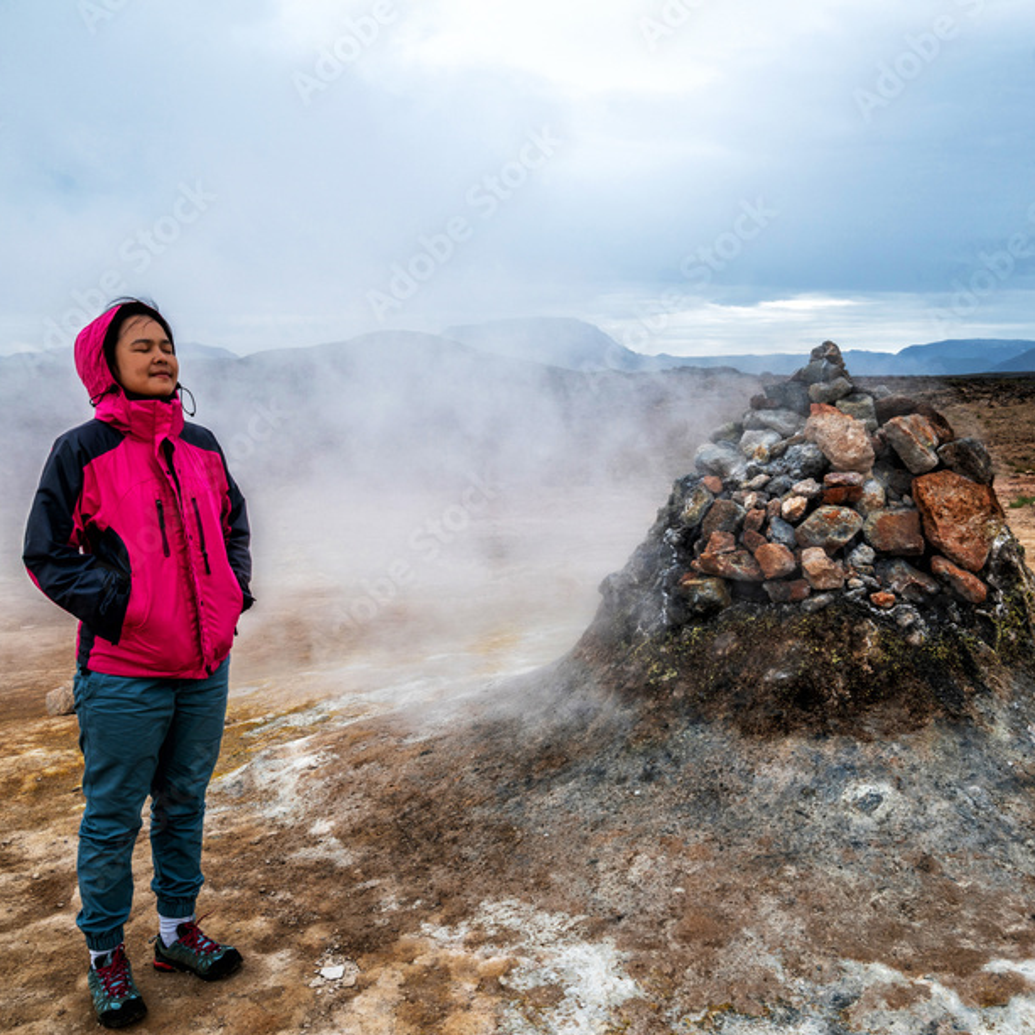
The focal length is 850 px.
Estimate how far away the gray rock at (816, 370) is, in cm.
404.3
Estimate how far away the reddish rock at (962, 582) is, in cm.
339.3
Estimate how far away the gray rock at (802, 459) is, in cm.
363.9
